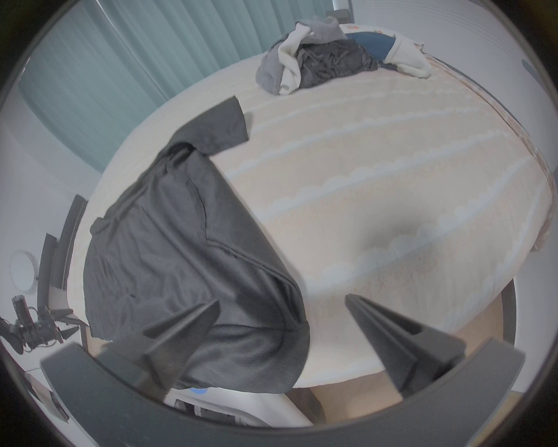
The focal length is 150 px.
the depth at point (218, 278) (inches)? Approx. 4.7 in.
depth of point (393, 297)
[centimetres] Approx. 9.0 cm.
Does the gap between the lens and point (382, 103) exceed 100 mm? Yes.
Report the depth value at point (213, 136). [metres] Approx. 0.200 m.
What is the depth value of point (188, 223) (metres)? Approx. 0.164 m.
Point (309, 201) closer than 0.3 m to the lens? Yes.
